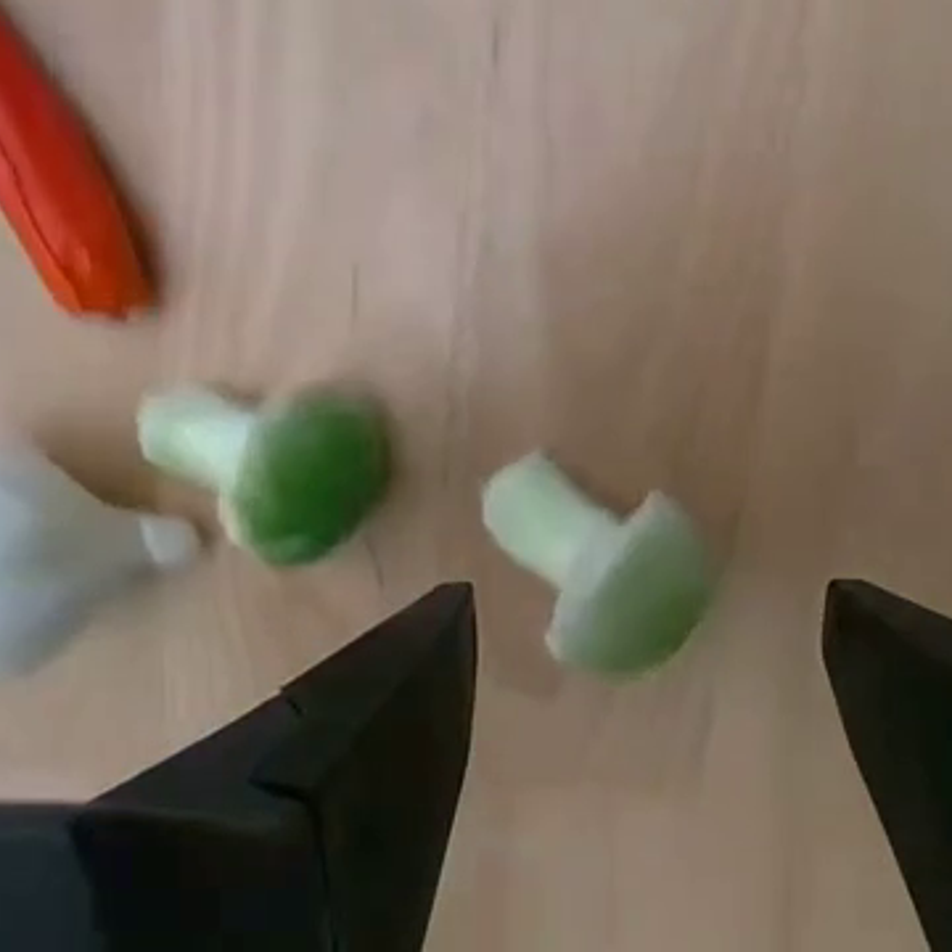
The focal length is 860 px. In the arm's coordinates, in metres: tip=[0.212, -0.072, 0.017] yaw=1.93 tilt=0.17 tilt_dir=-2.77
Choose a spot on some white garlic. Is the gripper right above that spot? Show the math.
White garlic: pixel (6, 554)
Where the gripper would land: (641, 613)
Offset right in the picture ≈ -0.086 m
Offset up in the picture ≈ 0.010 m
Picture right, in the arm's axes = (cos(yaw), sin(yaw)) = (cos(1.93), sin(1.93)) = (-0.352, 0.936)
Picture up, in the arm's axes = (-sin(yaw), cos(yaw)) = (-0.936, -0.352)
Move = offset right * picture right + offset up * picture up = -0.086 * (-0.352, 0.936) + 0.010 * (-0.936, -0.352) = (0.021, -0.084) m
Goal = tip + move = (0.212, -0.072) + (0.021, -0.084) = (0.233, -0.156) m
Length of the move = sqrt(0.021^2 + (-0.084)^2) = 0.087 m
Lined up (within 0.02 m)? 0.087 >= 0.02, so no
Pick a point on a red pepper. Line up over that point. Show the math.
Red pepper: pixel (35, 159)
Where the gripper would land: (641, 613)
Offset right in the picture ≈ -0.084 m
Offset up in the picture ≈ 0.063 m
Picture right, in the arm's axes = (cos(yaw), sin(yaw)) = (cos(1.93), sin(1.93)) = (-0.352, 0.936)
Picture up, in the arm's axes = (-sin(yaw), cos(yaw)) = (-0.936, -0.352)
Move = offset right * picture right + offset up * picture up = -0.084 * (-0.352, 0.936) + 0.063 * (-0.936, -0.352) = (-0.029, -0.101) m
Goal = tip + move = (0.212, -0.072) + (-0.029, -0.101) = (0.183, -0.173) m
Length of the move = sqrt((-0.029)^2 + (-0.101)^2) = 0.105 m
Lined up to begin with (within 0.02 m)? 0.105 >= 0.02, so no
